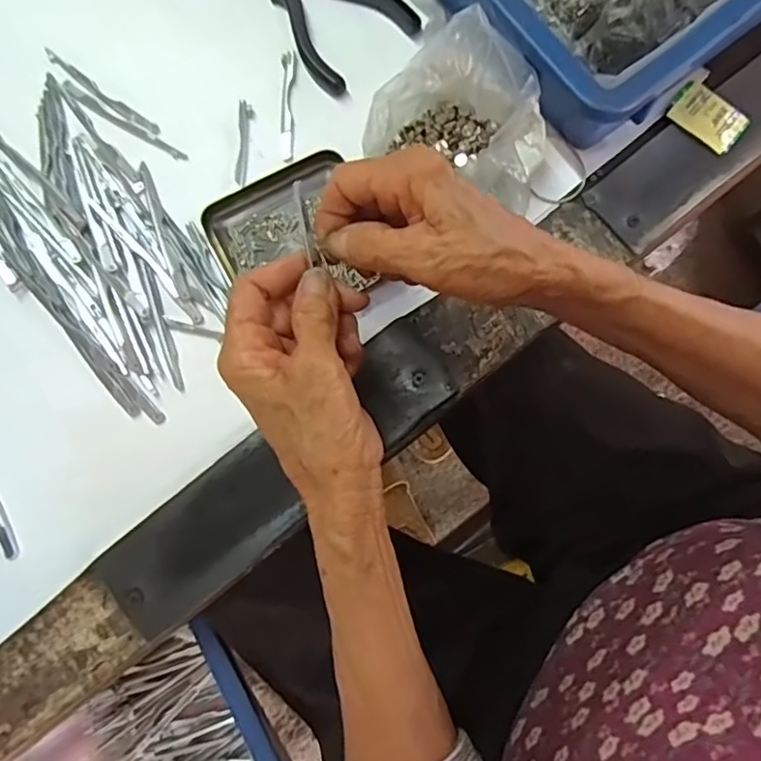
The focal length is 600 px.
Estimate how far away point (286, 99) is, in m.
0.395
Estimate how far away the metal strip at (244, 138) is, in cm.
39.1
